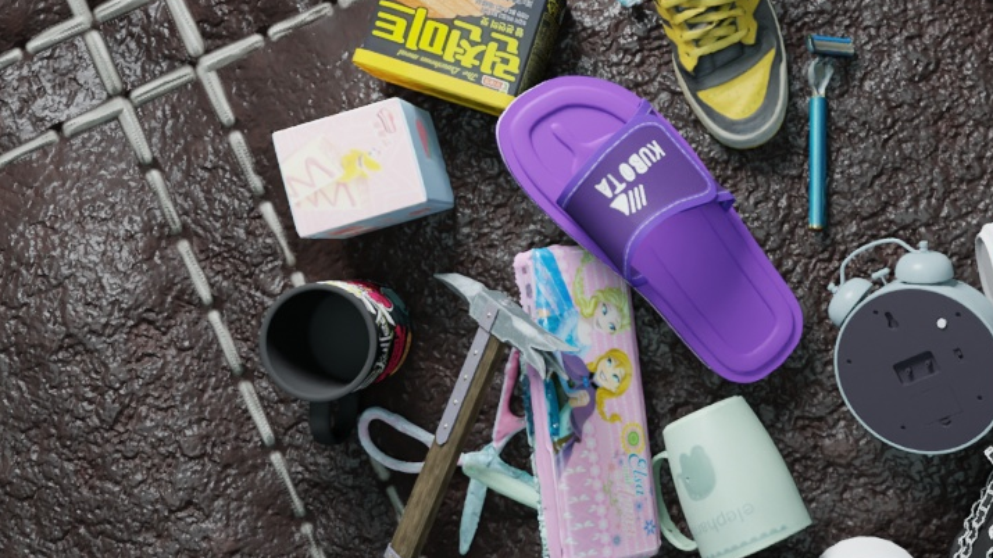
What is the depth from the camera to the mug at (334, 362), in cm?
91.7
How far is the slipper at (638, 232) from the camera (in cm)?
87.8
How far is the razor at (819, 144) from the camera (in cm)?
94.1
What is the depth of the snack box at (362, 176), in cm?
92.0
